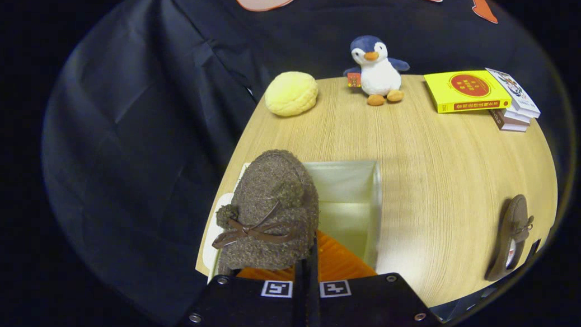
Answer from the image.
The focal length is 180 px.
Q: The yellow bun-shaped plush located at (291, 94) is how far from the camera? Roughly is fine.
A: About 47 cm.
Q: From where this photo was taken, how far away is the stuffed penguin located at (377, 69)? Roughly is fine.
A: About 38 cm.
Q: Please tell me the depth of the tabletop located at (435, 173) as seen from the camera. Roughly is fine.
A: About 30 cm.
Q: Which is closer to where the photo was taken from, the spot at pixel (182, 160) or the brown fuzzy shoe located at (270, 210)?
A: The brown fuzzy shoe located at (270, 210).
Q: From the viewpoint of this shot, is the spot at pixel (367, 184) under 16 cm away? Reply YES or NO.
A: NO.
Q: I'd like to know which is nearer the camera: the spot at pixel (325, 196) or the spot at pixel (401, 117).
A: The spot at pixel (325, 196).
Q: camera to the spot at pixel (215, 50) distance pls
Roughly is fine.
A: About 67 cm.
